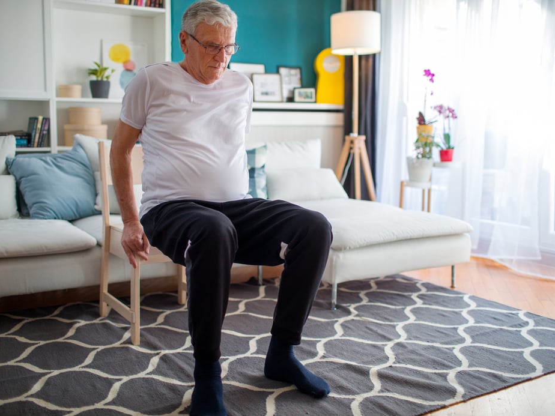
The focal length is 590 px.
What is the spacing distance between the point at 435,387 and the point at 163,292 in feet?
5.06

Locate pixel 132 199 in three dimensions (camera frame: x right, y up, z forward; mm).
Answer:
(-465, 27, 1895)

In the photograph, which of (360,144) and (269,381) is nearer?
(269,381)

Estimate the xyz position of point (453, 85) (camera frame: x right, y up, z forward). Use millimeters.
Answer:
(1172, 818, 3961)

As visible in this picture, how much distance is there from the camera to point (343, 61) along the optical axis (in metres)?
4.63

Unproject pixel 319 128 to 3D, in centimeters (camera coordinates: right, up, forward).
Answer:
(32, 62, 460)

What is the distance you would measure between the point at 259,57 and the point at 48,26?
1532 millimetres

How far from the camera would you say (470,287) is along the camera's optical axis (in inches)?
125

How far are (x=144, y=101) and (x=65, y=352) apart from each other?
987 millimetres

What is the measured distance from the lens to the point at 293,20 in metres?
4.52

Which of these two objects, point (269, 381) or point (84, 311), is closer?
point (269, 381)

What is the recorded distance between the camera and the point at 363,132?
4.58m

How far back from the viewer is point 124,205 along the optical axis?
188 centimetres

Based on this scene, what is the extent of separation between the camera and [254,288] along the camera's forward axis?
3.07 meters

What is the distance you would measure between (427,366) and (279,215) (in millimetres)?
802

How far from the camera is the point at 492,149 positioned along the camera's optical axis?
378cm

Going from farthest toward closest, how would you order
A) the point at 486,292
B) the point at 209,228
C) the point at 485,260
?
1. the point at 485,260
2. the point at 486,292
3. the point at 209,228

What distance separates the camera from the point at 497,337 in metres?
2.38

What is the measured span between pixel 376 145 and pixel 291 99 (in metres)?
0.75

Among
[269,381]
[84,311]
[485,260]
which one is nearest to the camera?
[269,381]

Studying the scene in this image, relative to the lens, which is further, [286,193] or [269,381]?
[286,193]

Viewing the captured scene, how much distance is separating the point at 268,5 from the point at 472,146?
1816 millimetres

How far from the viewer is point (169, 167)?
1.83 meters
